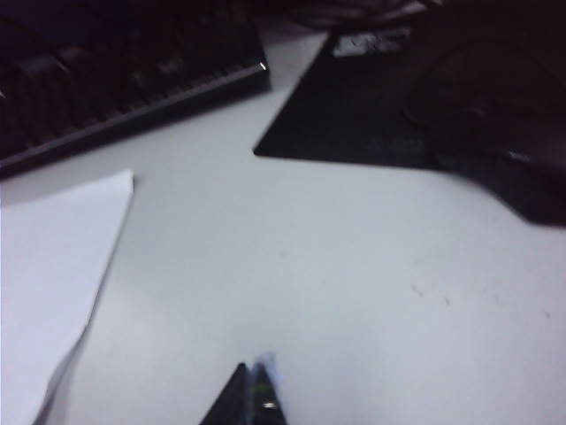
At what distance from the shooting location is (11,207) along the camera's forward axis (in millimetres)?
374

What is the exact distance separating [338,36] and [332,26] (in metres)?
0.029

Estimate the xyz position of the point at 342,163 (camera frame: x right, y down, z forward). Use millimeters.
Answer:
(40, -35, 296)

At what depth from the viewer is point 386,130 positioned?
1.009ft

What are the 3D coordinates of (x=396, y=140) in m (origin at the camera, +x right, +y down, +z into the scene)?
(0.080, -0.052, 0.298)

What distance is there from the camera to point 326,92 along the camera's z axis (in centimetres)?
36.8

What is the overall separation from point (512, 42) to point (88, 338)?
0.394m

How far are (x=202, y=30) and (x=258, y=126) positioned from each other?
5.49 inches

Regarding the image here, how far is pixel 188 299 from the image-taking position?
24.8 centimetres

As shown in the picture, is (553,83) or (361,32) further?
(361,32)

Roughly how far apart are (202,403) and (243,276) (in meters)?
0.075

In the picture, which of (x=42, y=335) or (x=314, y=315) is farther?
(x=42, y=335)

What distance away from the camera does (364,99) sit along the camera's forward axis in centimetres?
34.4

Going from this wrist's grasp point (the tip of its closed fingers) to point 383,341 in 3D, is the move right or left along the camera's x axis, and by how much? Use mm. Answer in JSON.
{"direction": "right", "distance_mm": 56}

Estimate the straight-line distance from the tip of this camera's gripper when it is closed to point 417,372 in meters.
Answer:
0.118

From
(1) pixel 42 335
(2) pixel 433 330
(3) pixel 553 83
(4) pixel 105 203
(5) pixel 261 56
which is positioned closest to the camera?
(2) pixel 433 330

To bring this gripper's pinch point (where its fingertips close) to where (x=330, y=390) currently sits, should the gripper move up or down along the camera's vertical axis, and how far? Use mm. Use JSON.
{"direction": "down", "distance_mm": 47}

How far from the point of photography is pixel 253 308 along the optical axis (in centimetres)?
23.2

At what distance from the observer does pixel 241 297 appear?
0.239 metres

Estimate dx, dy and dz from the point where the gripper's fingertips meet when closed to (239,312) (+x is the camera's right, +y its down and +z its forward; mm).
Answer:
(-19, 21, 136)

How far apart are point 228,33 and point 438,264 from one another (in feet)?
1.014

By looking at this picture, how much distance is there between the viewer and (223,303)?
240mm

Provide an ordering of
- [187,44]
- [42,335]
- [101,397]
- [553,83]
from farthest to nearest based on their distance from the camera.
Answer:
[187,44] → [553,83] → [42,335] → [101,397]

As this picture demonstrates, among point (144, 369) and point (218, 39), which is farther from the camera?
point (218, 39)

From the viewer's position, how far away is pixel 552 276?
199 millimetres

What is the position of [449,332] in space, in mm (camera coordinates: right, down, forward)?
(77, 58, 194)

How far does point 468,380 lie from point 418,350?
2.4cm
